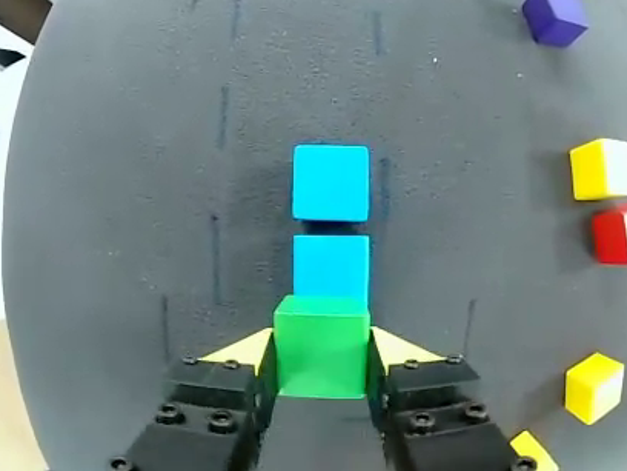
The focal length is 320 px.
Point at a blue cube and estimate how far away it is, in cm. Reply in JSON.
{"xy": [331, 176], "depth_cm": 12.8}
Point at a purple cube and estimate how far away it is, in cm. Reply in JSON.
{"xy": [554, 10], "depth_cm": 12.6}
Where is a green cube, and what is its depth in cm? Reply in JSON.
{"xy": [321, 333], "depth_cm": 9.8}
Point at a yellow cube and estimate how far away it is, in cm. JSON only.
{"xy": [593, 171], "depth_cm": 12.8}
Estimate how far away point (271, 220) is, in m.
0.159
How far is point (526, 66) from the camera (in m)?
0.155
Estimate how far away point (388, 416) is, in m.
0.066
